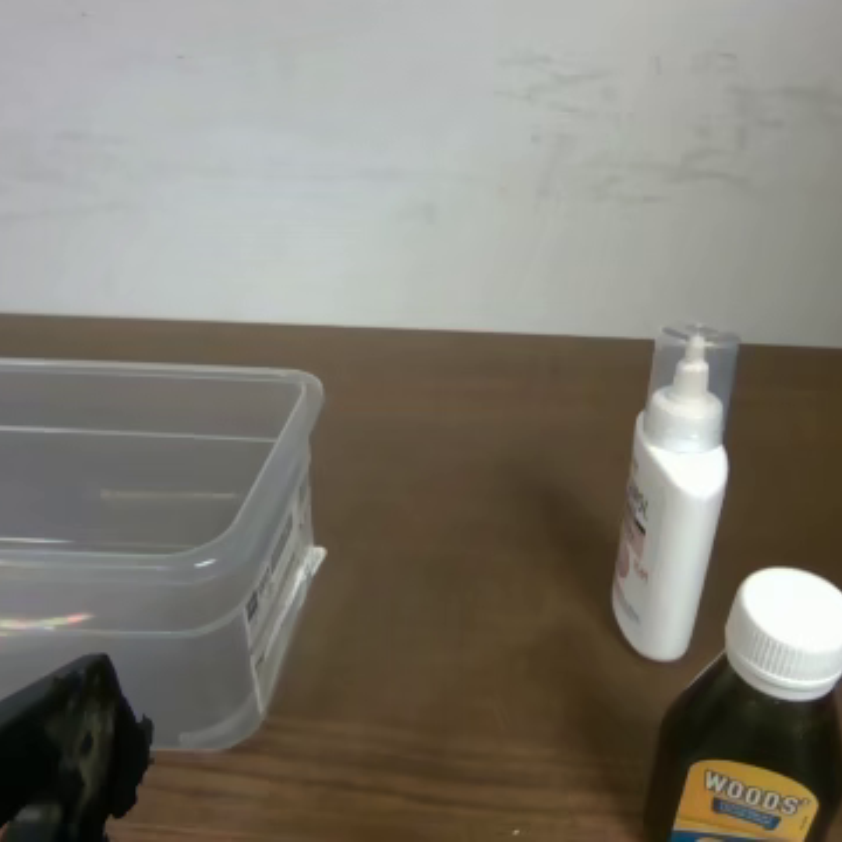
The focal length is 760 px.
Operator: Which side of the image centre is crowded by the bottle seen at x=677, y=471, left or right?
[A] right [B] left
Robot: A
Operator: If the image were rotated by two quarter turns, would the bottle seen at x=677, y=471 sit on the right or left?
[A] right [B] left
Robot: B
